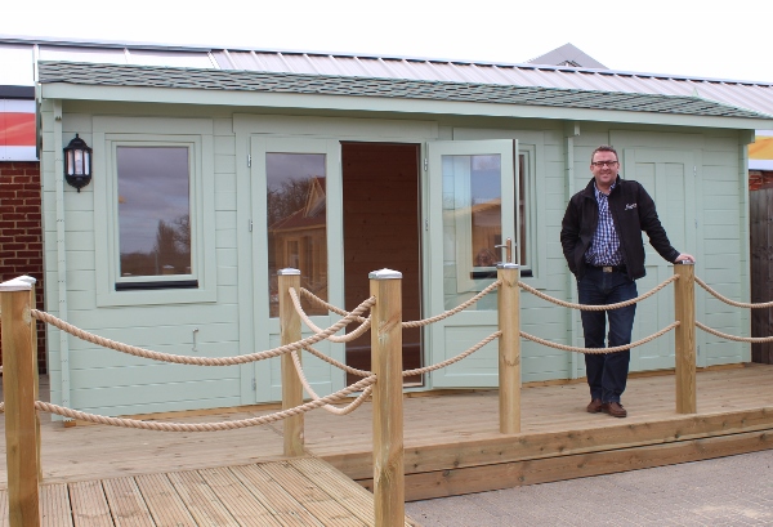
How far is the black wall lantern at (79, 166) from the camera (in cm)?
555.5
